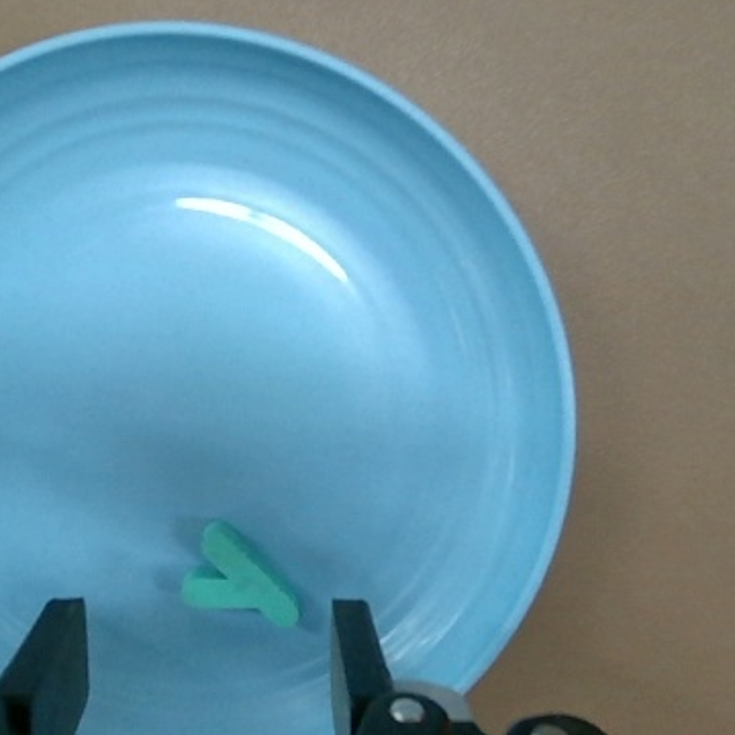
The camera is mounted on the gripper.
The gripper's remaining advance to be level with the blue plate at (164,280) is 51mm.
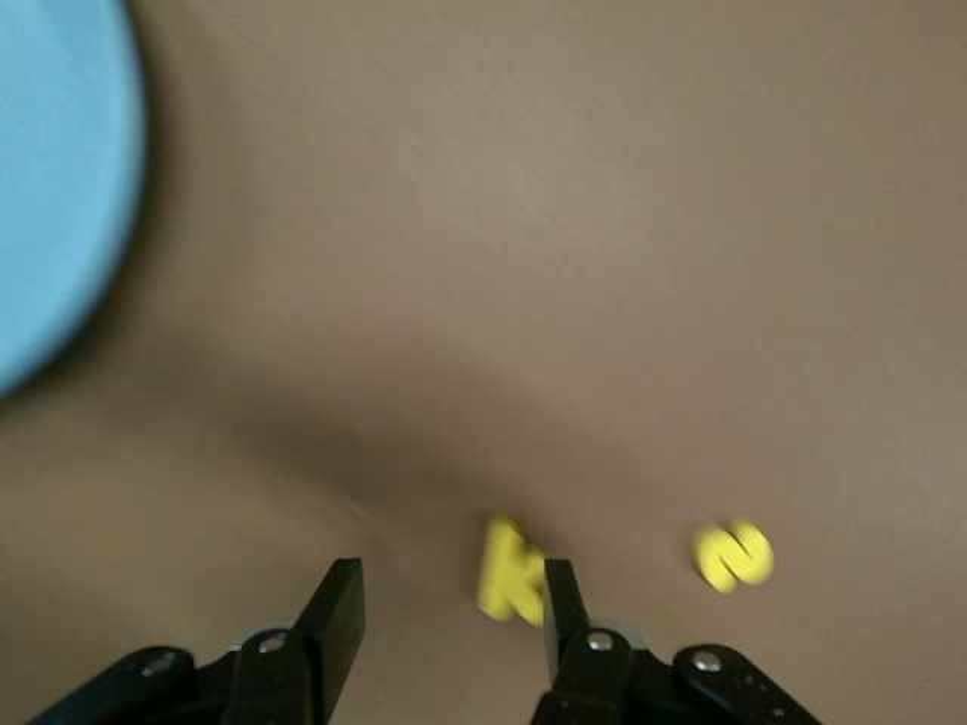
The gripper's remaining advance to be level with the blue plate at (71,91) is 23mm.
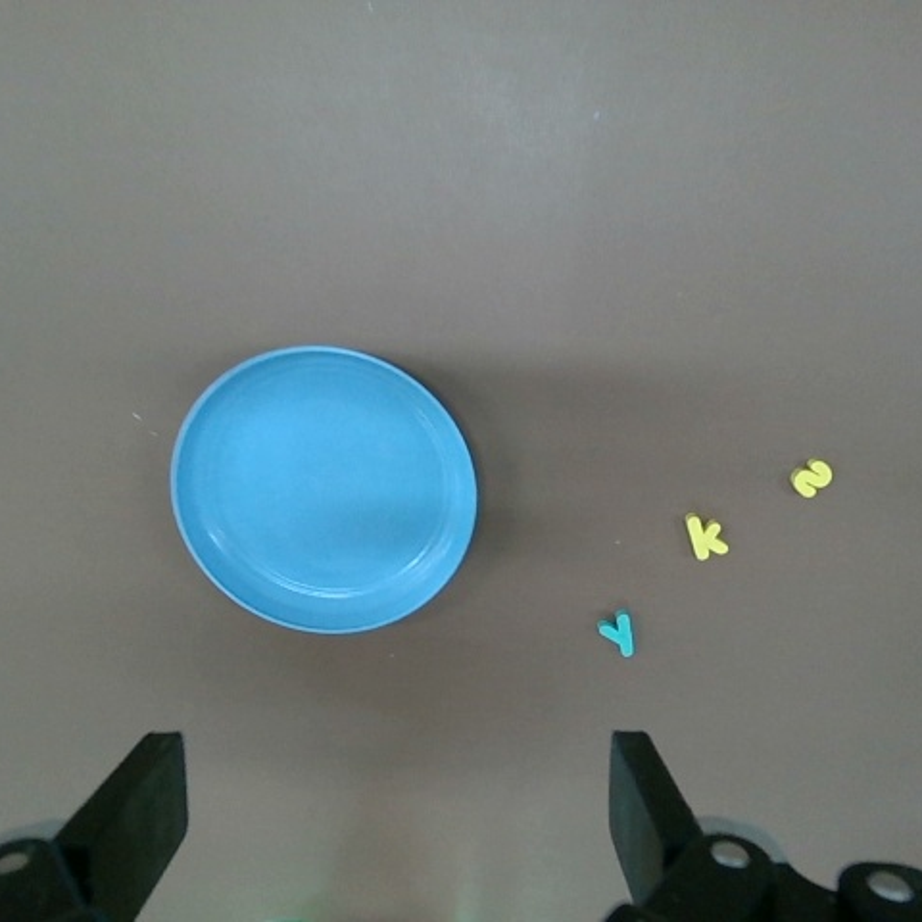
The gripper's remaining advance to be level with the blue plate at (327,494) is 341mm.
